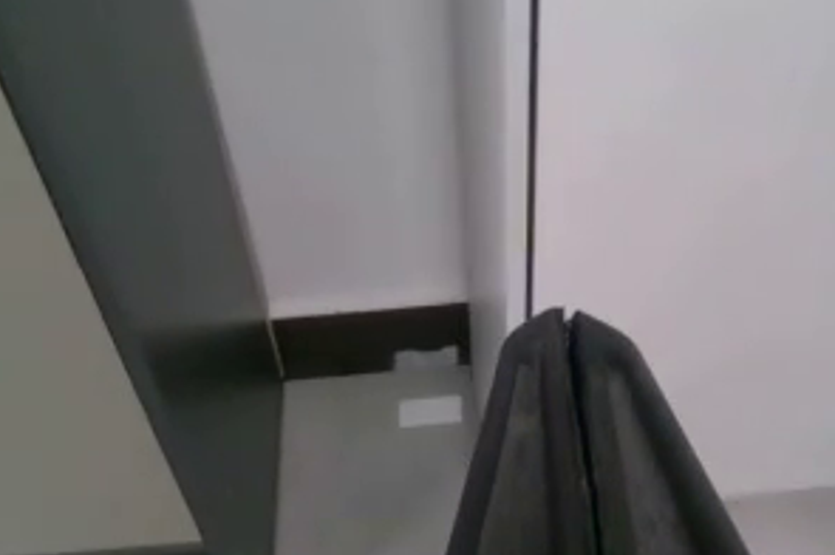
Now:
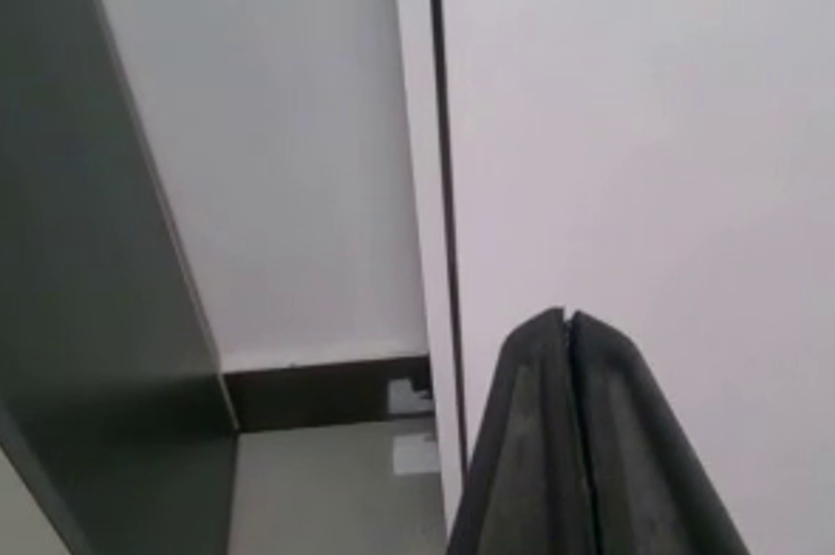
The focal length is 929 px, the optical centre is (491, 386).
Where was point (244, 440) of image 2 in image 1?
[290, 387]
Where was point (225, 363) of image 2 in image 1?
[273, 309]
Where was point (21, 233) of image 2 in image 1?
[122, 155]
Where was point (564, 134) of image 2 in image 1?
[628, 40]
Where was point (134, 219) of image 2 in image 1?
[202, 163]
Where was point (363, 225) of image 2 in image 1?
[408, 176]
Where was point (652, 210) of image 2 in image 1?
[702, 113]
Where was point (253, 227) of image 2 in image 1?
[305, 178]
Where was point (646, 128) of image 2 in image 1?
[700, 34]
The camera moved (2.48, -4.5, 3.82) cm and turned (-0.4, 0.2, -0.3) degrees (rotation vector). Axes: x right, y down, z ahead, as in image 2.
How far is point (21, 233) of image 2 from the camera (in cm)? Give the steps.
Match in image 1: (122, 155)
Lens distortion: small
Corrected for the turn = (122, 155) rotated by (0.4, -0.2, 0.3) degrees = (119, 146)
Disparity in x = 119 − 21 = 98 px
Pixels from centre = 119 − 491 = -372 px
Depth = (focal length × move right − pixels from centre × move ahead) ÷ disparity = (929 × 2.48 − (-372) × 3.82) ÷ 98 = (2303.92 − (-1421.04)) ÷ 98 = 3724.96 ÷ 98 = 38.0 cm
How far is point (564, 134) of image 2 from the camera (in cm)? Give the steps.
Match in image 1: (628, 40)
Lens distortion: small
Corrected for the turn = (628, 40) rotated by (0.4, -0.2, 0.3) degrees = (627, 33)
Disparity in y = 33 − 134 = -101 px
Pixels from centre = 33 − 386 = -353 px
Depth = (focal length × move down − pixels from centre × move ahead) ÷ disparity = (929 × (-4.5) − (-353) × 3.82) ÷ (-101) = (-4180.5 − (-1348.46)) ÷ (-101) = -2832.04 ÷ (-101) = 28.0 cm
